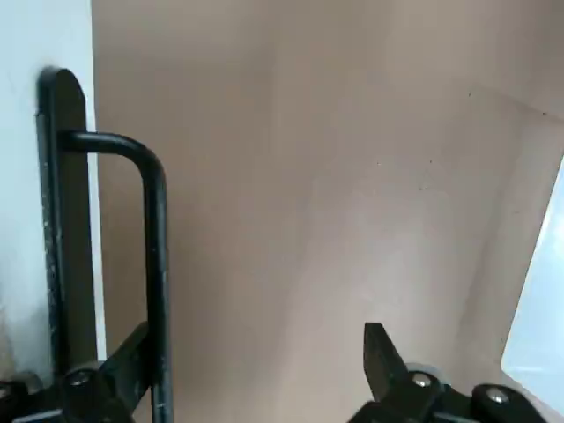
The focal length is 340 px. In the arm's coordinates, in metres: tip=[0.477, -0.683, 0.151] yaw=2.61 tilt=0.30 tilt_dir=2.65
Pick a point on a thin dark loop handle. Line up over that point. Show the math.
Thin dark loop handle: at (73, 141)
Where the gripper would land: (226, 255)
Gap right in the image ~ -0.068 m
Gap up in the image ~ 0.081 m
Image right, in the arm's axes = (cos(yaw), sin(yaw)) = (cos(2.61), sin(2.61)) = (-0.862, 0.507)
Image up, in the arm's axes = (-sin(yaw), cos(yaw)) = (-0.507, -0.862)
Move = gap right * image right + gap up * image up = -0.068 * (-0.862, 0.507) + 0.081 * (-0.507, -0.862) = (0.018, -0.104) m
Target = tip + move = (0.477, -0.683) + (0.018, -0.104) = (0.495, -0.787) m
Distance to move = sqrt(0.018**2 + (-0.104)**2) = 0.106 m
Lined up before moving (within 0.02 m)? 0.106 >= 0.02, so no
